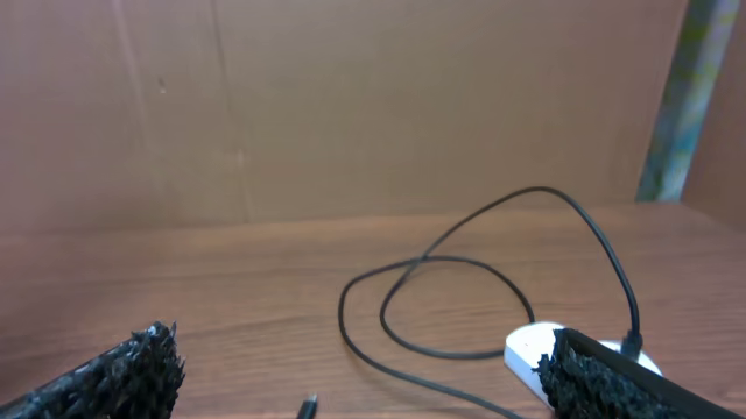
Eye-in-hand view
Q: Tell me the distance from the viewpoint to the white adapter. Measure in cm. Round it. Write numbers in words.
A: thirty-three centimetres
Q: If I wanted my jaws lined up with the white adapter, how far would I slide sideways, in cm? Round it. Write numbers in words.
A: fourteen centimetres right
